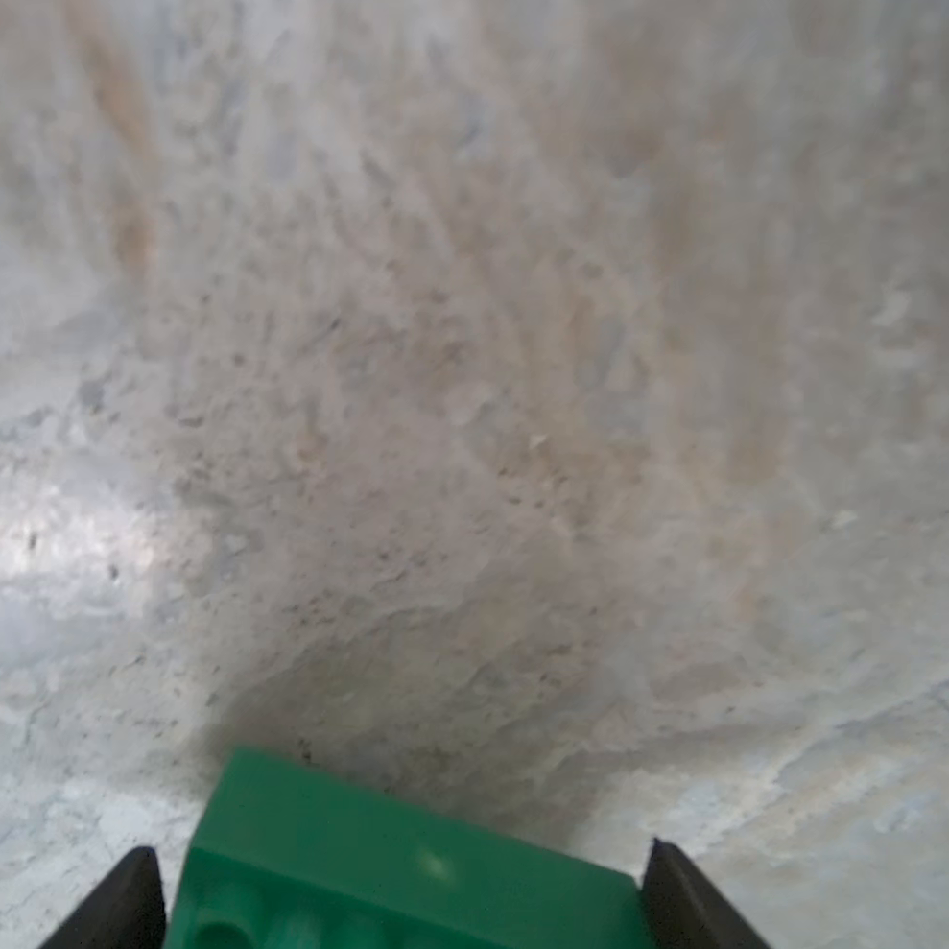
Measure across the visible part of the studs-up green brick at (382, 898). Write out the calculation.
Real span ≈ 6.2 cm
Edge pixels: (177, 898), (637, 898)
Apparent span = 637 - 177 = 460 px
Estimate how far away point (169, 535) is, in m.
0.088
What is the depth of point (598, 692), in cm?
10.2
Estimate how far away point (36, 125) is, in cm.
6.9
